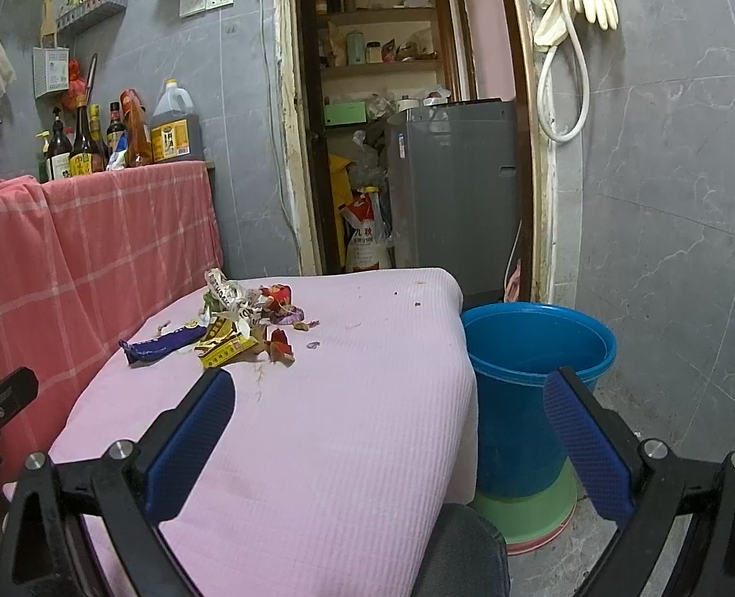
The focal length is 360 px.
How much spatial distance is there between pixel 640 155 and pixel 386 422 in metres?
0.82

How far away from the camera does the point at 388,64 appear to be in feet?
6.10

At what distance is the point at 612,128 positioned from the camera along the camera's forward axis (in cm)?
69.5

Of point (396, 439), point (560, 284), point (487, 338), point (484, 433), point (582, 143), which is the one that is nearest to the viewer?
point (396, 439)

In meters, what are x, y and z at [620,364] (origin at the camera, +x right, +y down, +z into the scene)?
(0.696, 0.199, 0.810)

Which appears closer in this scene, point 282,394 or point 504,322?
point 282,394

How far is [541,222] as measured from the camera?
0.99m

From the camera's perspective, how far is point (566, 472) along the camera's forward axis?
552 mm

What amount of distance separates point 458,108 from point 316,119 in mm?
741

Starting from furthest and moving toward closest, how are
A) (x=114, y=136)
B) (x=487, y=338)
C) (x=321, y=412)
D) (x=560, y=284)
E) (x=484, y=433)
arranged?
1. (x=560, y=284)
2. (x=114, y=136)
3. (x=487, y=338)
4. (x=484, y=433)
5. (x=321, y=412)

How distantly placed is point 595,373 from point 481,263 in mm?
1054

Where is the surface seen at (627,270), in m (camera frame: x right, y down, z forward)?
(0.670, -0.058, 0.751)

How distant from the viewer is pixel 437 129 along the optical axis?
1.19m

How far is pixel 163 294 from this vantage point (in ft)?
1.99

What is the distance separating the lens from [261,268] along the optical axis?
991 mm

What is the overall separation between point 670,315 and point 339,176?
5.225 ft

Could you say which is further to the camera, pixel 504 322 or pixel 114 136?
pixel 114 136

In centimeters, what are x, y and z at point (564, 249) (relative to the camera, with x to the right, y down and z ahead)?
(60.8, -14.3, 98.8)

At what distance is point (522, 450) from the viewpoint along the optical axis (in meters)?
0.47

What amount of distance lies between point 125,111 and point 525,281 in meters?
1.37

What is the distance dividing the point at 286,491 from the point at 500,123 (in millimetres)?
1380

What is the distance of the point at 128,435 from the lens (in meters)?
0.27

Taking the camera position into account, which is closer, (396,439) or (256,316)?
(396,439)
